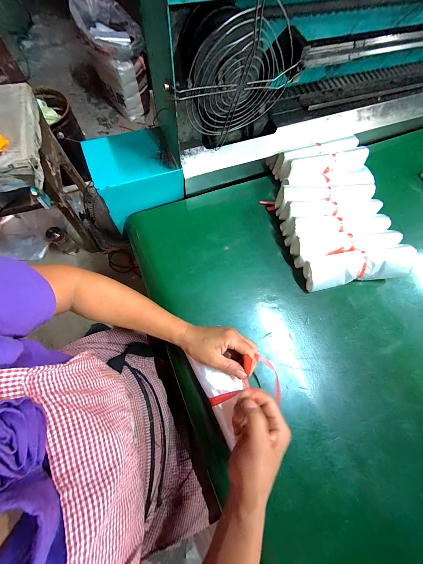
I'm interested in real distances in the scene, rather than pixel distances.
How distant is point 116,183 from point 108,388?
0.34 meters

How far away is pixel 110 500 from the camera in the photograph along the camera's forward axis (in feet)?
0.65

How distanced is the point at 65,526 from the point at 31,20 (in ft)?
9.06

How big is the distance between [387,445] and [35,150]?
43.41 inches

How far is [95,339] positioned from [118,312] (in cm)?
20.2

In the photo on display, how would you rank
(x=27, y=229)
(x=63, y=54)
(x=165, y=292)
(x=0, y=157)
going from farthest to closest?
(x=63, y=54), (x=27, y=229), (x=0, y=157), (x=165, y=292)

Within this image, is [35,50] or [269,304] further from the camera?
[35,50]

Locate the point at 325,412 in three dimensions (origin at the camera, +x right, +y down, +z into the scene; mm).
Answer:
(196, 224, 367)

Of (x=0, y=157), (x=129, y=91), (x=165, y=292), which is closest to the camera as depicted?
(x=165, y=292)

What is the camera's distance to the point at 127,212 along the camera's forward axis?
466 millimetres

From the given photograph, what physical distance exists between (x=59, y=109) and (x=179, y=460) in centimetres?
156.2

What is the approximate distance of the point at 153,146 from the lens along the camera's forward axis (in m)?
0.42

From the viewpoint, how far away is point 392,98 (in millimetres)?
521

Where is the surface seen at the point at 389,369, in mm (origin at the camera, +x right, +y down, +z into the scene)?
(328, 162, 395)

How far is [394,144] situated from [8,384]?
92.0 centimetres

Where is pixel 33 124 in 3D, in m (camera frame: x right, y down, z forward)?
(-0.576, -0.512, 0.694)

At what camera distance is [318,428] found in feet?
1.18

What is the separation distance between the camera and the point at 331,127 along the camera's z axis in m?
0.50

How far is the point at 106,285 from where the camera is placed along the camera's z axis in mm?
320

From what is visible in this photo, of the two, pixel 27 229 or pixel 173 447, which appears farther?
pixel 27 229

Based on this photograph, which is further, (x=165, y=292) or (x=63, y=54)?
(x=63, y=54)

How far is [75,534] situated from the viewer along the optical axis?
0.17m

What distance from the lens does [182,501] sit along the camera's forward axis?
389mm
